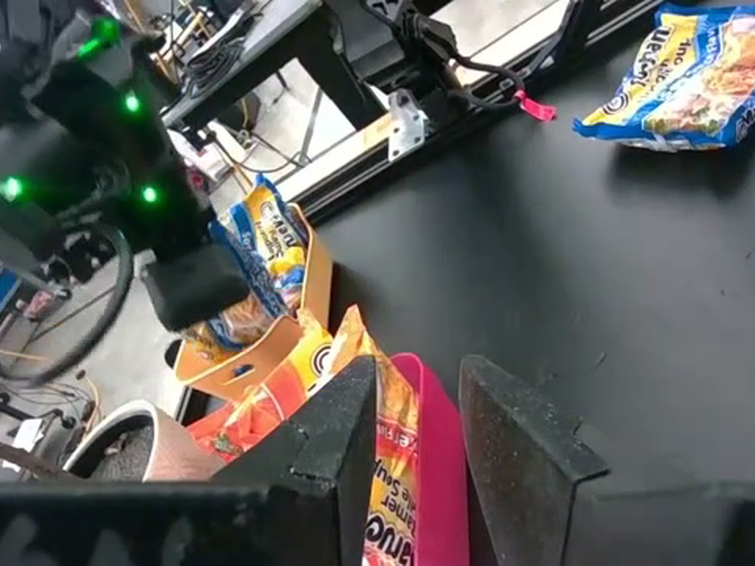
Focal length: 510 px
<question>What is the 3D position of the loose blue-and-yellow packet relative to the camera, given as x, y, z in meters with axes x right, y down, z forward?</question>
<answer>0.234, -0.156, 0.363</answer>
